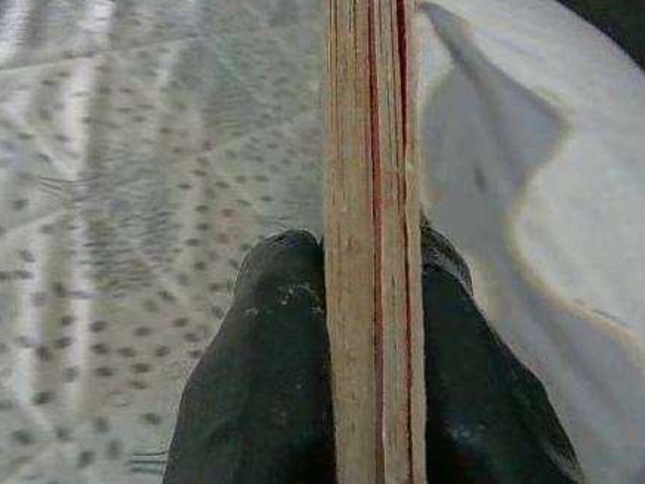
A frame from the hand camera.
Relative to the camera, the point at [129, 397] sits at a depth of 29 centimeters.
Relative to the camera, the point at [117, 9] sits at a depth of 45 centimeters.
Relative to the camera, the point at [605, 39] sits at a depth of 59 centimeters.
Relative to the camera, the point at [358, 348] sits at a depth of 6 centimeters.
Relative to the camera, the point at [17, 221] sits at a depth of 31 centimeters.
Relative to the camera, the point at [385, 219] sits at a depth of 6 centimeters.
